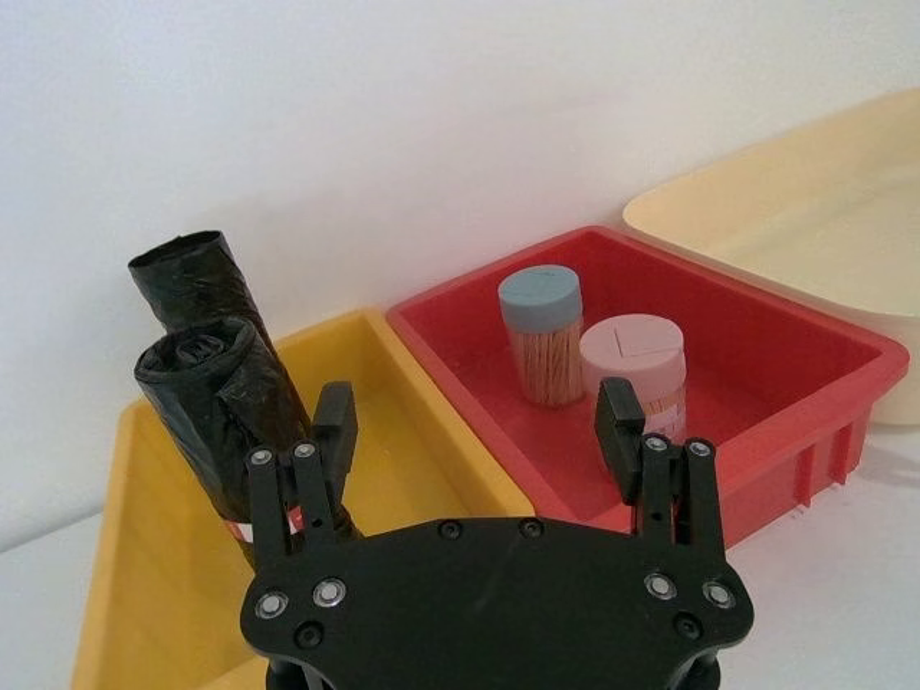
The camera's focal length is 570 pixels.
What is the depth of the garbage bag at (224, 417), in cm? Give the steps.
True span ≈ 4.2 cm
Edge pixels: (178, 446), (287, 379)
Span in pixels = sqrt((287 - 178)^2 + (446 - 379)^2) = 128 px
Distance from the camera = focal length * true span / span in pixels = 570 * 4.2 / 128 = 18.7 cm
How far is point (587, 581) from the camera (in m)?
0.109
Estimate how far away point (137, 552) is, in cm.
27.5
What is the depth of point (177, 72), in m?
0.303
